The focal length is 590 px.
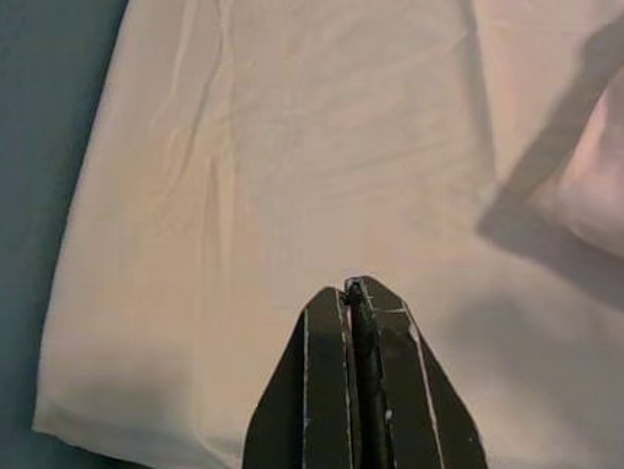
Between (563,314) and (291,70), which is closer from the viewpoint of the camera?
(563,314)

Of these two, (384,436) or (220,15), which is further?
(220,15)

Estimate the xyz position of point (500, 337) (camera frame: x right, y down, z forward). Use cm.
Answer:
(13.0, 7.2, 40.7)

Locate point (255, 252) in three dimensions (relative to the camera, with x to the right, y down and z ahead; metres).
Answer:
(-0.047, 0.015, 0.490)

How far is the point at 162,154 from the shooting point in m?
0.562

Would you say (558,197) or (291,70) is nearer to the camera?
(558,197)

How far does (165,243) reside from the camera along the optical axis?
1.689 feet

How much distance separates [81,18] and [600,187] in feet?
1.669

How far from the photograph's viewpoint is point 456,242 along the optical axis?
0.446 metres

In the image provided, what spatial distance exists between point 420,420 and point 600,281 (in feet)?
1.240

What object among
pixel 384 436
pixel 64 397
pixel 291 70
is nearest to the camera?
pixel 384 436

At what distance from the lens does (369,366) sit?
0.266 feet

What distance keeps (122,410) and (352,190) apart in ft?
0.836

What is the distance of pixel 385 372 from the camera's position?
7.7 cm

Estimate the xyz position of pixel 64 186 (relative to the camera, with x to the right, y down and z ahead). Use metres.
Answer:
(-0.235, -0.046, 0.559)

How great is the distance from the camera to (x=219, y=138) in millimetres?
554

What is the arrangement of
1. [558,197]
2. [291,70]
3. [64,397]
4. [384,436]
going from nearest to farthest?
[384,436] → [558,197] → [64,397] → [291,70]

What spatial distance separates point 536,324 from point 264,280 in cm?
20.7

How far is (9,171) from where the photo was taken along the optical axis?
1.580 ft

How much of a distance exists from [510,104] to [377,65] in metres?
0.127

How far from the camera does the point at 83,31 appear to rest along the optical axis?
23.47 inches

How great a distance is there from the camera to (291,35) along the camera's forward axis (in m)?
0.590

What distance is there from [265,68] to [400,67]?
0.132 metres
